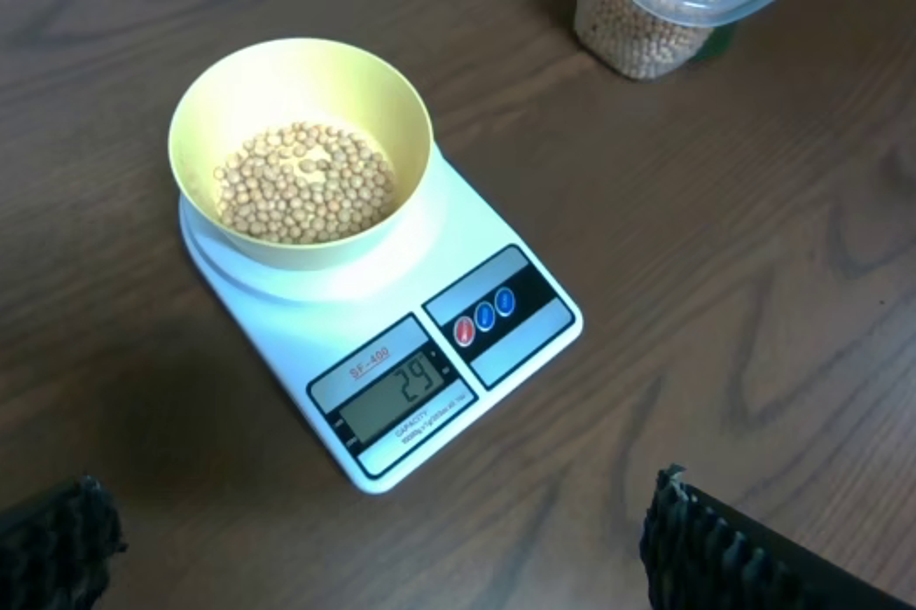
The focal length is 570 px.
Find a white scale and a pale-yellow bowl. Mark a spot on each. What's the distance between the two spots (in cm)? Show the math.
White scale: pixel (402, 334), depth ≈ 28.8 cm
Pale-yellow bowl: pixel (285, 81), depth ≈ 28.9 cm
Gap across the image ≈ 14.2 cm
Depth gap = 28.9 − 28.8 = 0.1 cm
Straight-line distance = √(gap across the image² + depth gap²) = √(14.2² + 0.1²) = 14.2 cm
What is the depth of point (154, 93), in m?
0.369
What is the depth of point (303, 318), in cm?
28.5
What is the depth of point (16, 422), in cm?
27.4
